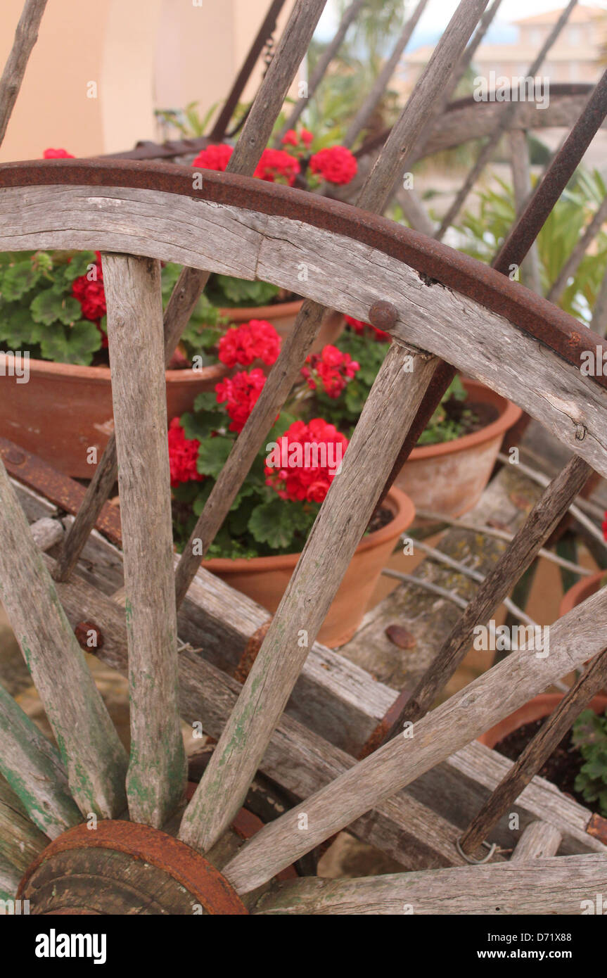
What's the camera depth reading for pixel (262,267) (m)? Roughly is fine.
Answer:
1.0
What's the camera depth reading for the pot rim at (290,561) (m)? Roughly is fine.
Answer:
1.4
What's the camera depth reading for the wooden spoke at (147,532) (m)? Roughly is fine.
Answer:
1.1
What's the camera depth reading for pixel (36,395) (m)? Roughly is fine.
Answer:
1.4
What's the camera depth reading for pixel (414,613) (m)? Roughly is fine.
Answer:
1.5
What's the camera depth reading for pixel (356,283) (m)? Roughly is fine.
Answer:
1.0
